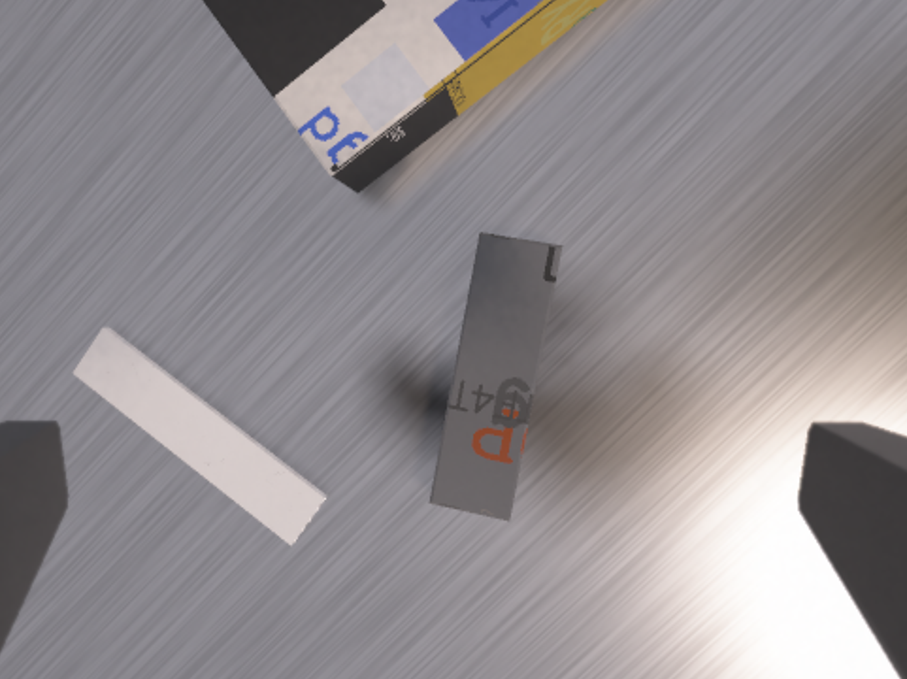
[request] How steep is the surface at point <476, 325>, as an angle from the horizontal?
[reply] 1°
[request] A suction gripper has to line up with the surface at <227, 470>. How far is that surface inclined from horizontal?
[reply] 0°
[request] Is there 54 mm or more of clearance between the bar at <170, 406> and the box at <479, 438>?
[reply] nope
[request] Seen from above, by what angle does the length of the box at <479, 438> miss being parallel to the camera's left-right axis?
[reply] 79°
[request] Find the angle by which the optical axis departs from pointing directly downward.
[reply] 6°
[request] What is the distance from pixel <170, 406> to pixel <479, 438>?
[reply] 94 mm
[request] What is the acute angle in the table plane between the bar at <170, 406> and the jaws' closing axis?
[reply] 36°
